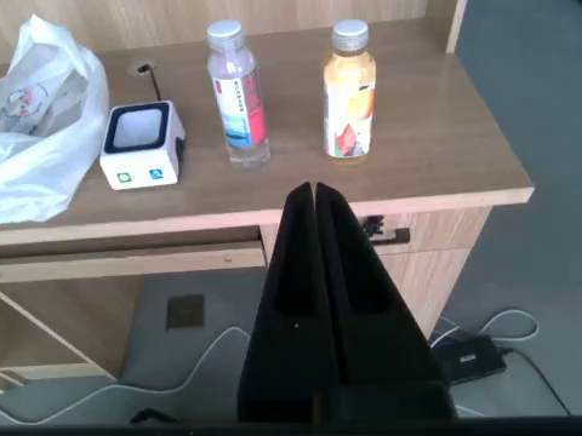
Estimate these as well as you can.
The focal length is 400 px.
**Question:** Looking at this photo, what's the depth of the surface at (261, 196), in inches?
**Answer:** 20.9

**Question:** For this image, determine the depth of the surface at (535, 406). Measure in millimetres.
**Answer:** 1120

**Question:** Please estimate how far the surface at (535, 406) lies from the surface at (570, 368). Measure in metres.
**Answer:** 0.197

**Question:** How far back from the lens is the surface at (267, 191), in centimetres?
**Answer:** 53.6

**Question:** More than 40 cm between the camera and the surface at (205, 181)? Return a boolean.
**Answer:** true

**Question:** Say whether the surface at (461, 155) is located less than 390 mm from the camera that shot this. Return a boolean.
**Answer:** false

